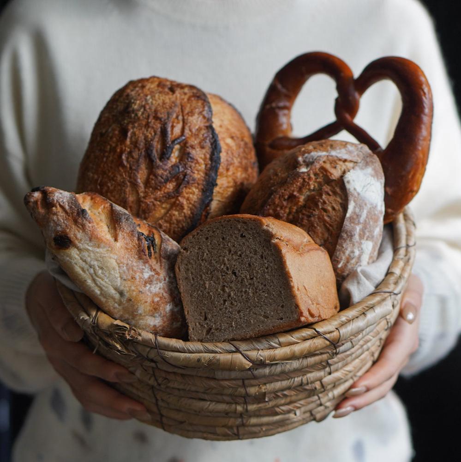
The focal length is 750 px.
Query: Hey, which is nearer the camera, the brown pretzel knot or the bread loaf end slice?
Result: The bread loaf end slice.
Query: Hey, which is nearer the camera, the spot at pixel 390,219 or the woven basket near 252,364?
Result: The woven basket near 252,364.
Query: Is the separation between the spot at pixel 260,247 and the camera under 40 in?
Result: Yes.
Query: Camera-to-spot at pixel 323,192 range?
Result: 26.6 in.
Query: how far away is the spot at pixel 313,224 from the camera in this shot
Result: 26.5 in.
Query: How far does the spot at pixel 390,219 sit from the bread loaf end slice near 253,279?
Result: 6.9 in.
